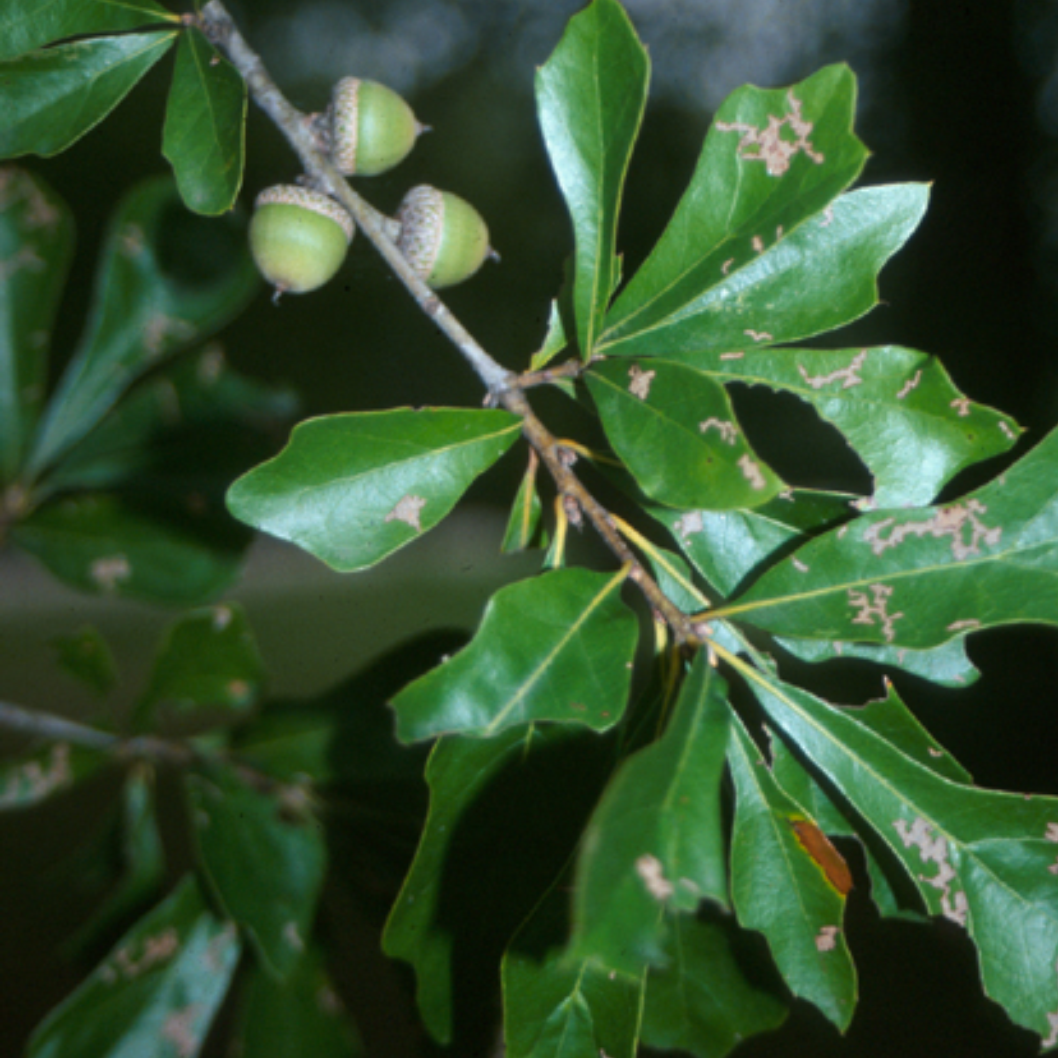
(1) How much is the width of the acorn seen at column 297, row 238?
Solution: 14 millimeters
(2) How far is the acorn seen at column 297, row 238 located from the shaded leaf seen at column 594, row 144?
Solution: 47 millimeters
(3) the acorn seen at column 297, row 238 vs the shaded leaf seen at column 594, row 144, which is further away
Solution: The acorn
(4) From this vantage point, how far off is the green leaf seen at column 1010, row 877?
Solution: 142 millimeters
